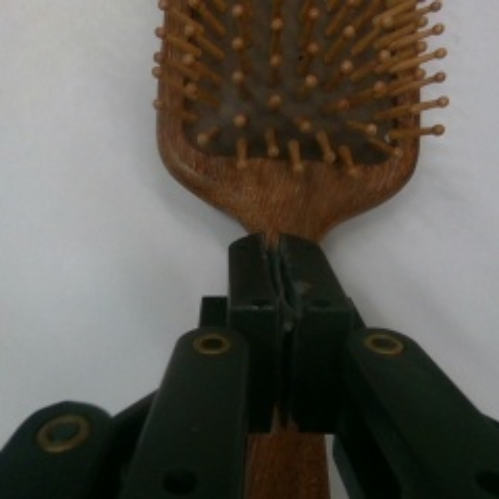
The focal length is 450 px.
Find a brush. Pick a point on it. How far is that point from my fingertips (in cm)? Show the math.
Where the fingertips would meet: at (261, 275), depth ≈ 11.2 cm
Brush: at (292, 77), depth ≈ 11.2 cm
Forward = object depth − fingertip depth = 11.2 − 11.2 = 0.0 cm
Right of the fingertips ≈ 0.8 cm
Down from the fingertips ≈ -4.9 cm
Total distance = √(forward² + right² + down²) = √(0.0² + 0.8² + (-4.9)²) = 5.0 cm
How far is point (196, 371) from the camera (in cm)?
6.6
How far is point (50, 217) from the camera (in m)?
0.144
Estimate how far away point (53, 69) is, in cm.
15.3
